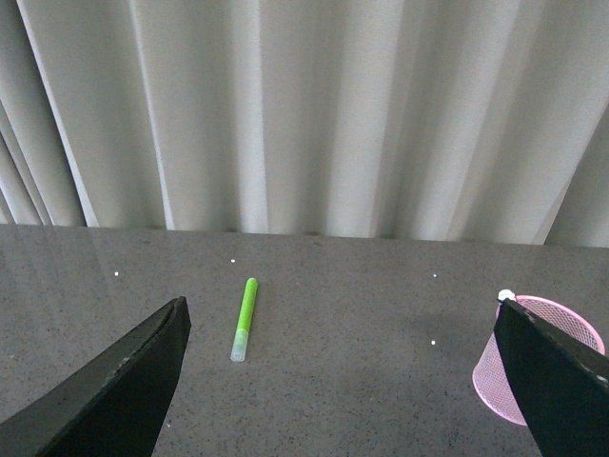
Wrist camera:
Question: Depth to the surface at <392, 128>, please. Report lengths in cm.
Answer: approx. 56.5 cm

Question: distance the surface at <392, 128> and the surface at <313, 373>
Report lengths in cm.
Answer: approx. 36.5 cm

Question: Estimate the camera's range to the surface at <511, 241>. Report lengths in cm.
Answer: approx. 68.8 cm

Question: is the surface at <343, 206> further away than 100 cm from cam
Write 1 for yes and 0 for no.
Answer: 0

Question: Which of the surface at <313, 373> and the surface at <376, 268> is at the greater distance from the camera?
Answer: the surface at <376, 268>

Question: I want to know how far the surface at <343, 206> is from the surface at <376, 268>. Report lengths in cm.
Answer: approx. 12.1 cm

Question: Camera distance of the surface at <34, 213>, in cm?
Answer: approx. 63.8 cm

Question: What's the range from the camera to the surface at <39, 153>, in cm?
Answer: approx. 56.9 cm

